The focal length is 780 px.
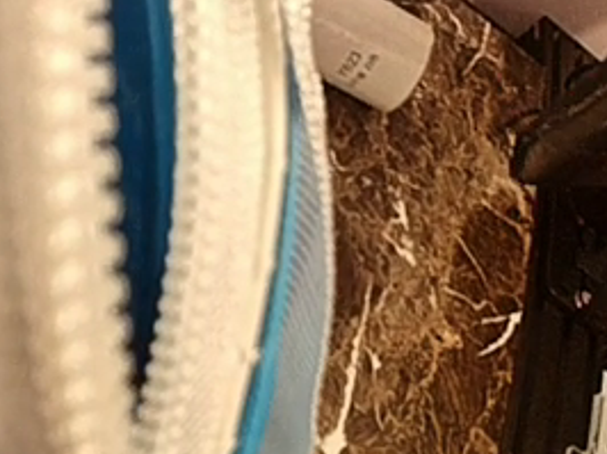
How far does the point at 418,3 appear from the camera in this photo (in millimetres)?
609

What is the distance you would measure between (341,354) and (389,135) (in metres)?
0.165

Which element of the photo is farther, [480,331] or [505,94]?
[505,94]

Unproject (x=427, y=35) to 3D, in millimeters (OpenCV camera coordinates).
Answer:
(80, -118, 478)

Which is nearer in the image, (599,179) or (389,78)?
(599,179)

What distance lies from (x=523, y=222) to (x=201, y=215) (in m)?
0.517

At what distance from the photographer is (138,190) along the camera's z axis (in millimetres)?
65

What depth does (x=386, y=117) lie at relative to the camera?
1.713 feet

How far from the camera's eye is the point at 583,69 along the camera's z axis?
71.8 cm

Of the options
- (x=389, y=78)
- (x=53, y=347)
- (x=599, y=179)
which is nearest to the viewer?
(x=53, y=347)

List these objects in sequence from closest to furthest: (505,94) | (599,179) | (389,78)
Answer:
1. (599,179)
2. (389,78)
3. (505,94)

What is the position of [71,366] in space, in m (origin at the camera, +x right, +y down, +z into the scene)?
(-0.019, 0.012, 0.062)

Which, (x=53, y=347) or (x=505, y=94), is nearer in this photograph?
(x=53, y=347)

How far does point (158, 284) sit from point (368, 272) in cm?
39.1

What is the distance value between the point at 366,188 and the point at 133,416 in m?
0.424

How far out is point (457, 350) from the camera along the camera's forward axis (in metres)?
0.467

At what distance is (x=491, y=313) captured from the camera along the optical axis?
19.55 inches

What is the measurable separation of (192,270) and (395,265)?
405 mm

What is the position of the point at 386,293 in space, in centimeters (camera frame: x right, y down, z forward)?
(4.9, 3.7, 45.4)

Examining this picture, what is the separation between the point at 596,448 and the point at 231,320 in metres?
0.497

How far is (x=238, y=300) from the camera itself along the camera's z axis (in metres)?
0.072

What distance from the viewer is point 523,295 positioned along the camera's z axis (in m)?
0.521

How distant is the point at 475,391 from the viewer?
461mm
